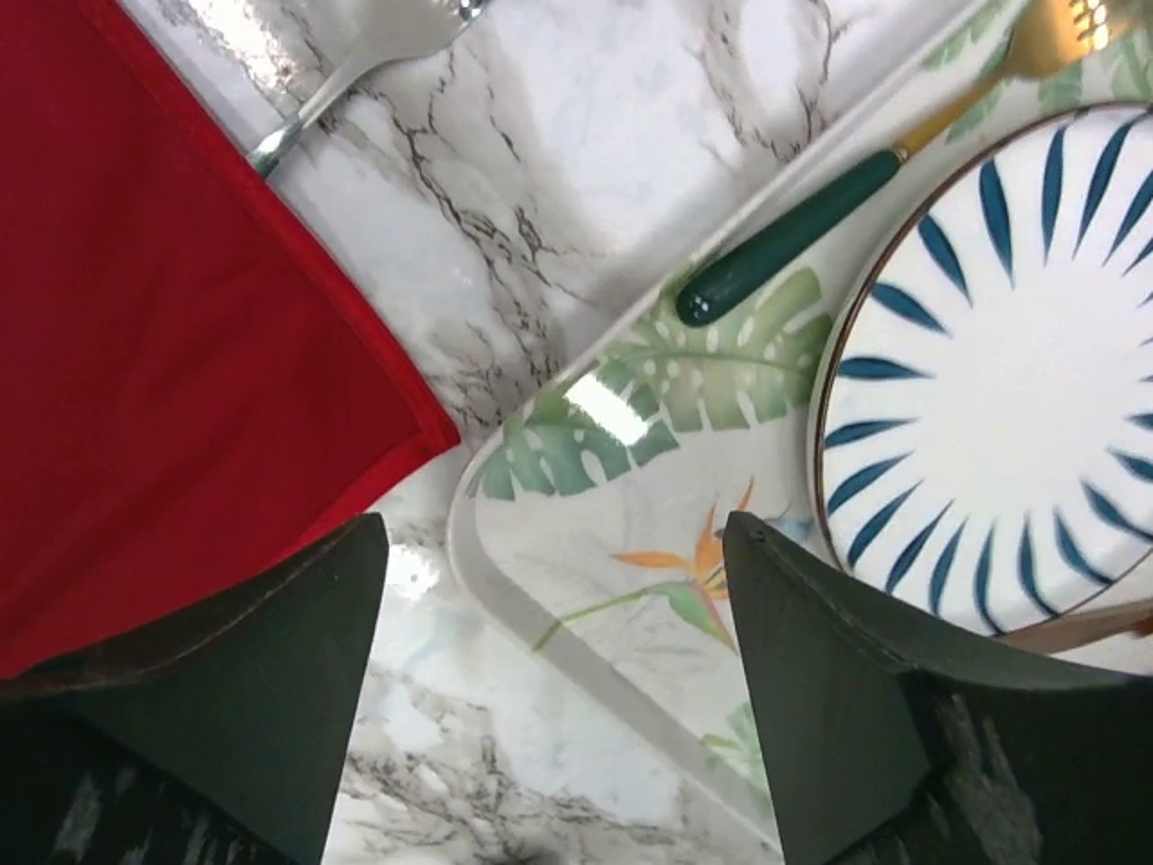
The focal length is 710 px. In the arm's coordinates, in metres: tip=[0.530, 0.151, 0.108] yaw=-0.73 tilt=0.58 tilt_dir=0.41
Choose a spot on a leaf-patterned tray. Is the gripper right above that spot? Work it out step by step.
Leaf-patterned tray: pixel (590, 509)
Spot straight below the gripper: (500, 426)
Gap right in the image ~ 0.032 m
Gap up in the image ~ -0.039 m
Image right, in the arm's axes = (cos(yaw), sin(yaw)) = (cos(-0.73), sin(-0.73)) = (0.745, -0.667)
Image up, in the arm's axes = (-sin(yaw), cos(yaw)) = (0.667, 0.745)
Move = gap right * image right + gap up * image up = 0.032 * (0.745, -0.667) + (-0.039) * (0.667, 0.745) = (-0.002, -0.050) m
New position = tip + move = (0.530, 0.151) + (-0.002, -0.050) = (0.528, 0.101) m
Length of the move = sqrt((-0.002)**2 + (-0.050)**2) = 0.050 m
Lined up (within 0.02 m)? 0.050 >= 0.02, so no
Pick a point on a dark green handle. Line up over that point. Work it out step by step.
Dark green handle: pixel (766, 253)
Spot straight below the gripper: (500, 426)
Gap right in the image ~ 0.087 m
Gap up in the image ~ 0.047 m
Image right, in the arm's axes = (cos(yaw), sin(yaw)) = (cos(-0.73), sin(-0.73)) = (0.745, -0.667)
Image up, in the arm's axes = (-sin(yaw), cos(yaw)) = (0.667, 0.745)
Move = gap right * image right + gap up * image up = 0.087 * (0.745, -0.667) + 0.047 * (0.667, 0.745) = (0.096, -0.023) m
New position = tip + move = (0.530, 0.151) + (0.096, -0.023) = (0.626, 0.128) m
Length of the move = sqrt(0.096**2 + (-0.023)**2) = 0.099 m
Already lined up (within 0.02 m)? 0.099 >= 0.02, so no
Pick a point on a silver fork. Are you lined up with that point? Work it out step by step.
Silver fork: pixel (399, 27)
Spot straight below the gripper: (500, 426)
Gap right in the image ~ -0.019 m
Gap up in the image ~ 0.108 m
Image right, in the arm's axes = (cos(yaw), sin(yaw)) = (cos(-0.73), sin(-0.73)) = (0.745, -0.667)
Image up, in the arm's axes = (-sin(yaw), cos(yaw)) = (0.667, 0.745)
Move = gap right * image right + gap up * image up = -0.019 * (0.745, -0.667) + 0.108 * (0.667, 0.745) = (0.058, 0.093) m
New position = tip + move = (0.530, 0.151) + (0.058, 0.093) = (0.588, 0.244) m
Length of the move = sqrt(0.058**2 + 0.093**2) = 0.110 m
Lined up (within 0.02 m)? 0.110 >= 0.02, so no
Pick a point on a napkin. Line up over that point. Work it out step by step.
Napkin: pixel (209, 404)
Spot straight below the gripper: (500, 426)
Gap right in the image ~ -0.082 m
Gap up in the image ~ 0.010 m
Image right, in the arm's axes = (cos(yaw), sin(yaw)) = (cos(-0.73), sin(-0.73)) = (0.745, -0.667)
Image up, in the arm's axes = (-sin(yaw), cos(yaw)) = (0.667, 0.745)
Move = gap right * image right + gap up * image up = -0.082 * (0.745, -0.667) + 0.010 * (0.667, 0.745) = (-0.054, 0.062) m
New position = tip + move = (0.530, 0.151) + (-0.054, 0.062) = (0.476, 0.213) m
Length of the move = sqrt((-0.054)**2 + 0.062**2) = 0.082 m
Already lined up (within 0.02 m)? 0.082 >= 0.02, so no
